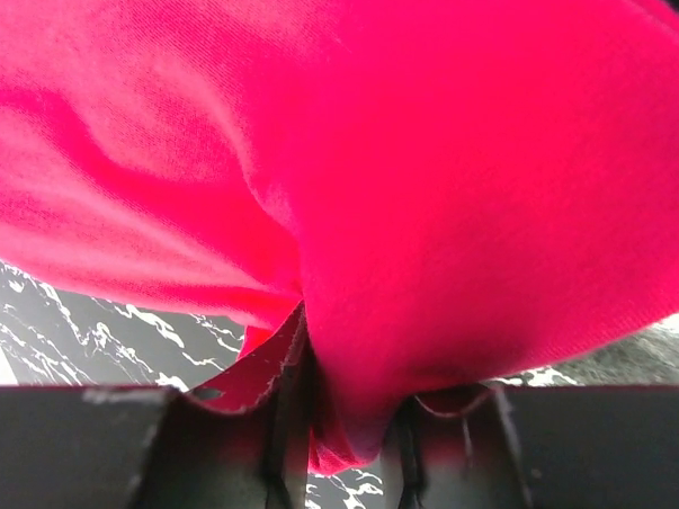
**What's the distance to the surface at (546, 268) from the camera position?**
8.6 centimeters

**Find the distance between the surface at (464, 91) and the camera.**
8.8 centimeters

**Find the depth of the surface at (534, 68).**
8.3 centimeters

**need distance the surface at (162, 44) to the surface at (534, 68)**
9.3 centimeters

